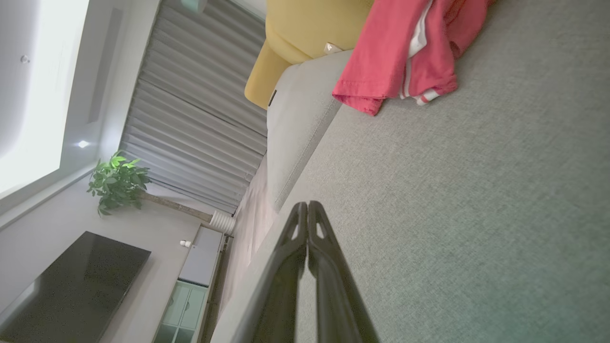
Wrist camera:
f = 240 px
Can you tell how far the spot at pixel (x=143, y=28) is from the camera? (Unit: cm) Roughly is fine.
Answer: 303 cm
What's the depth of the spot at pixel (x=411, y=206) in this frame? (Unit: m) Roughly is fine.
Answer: 0.18 m
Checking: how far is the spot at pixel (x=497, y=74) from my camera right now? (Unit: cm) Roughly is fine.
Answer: 16 cm
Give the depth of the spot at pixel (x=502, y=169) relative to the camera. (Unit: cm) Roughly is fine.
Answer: 13 cm
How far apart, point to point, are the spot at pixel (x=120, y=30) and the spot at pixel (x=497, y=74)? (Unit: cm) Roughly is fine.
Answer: 424 cm
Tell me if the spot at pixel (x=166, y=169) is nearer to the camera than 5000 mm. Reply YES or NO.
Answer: YES
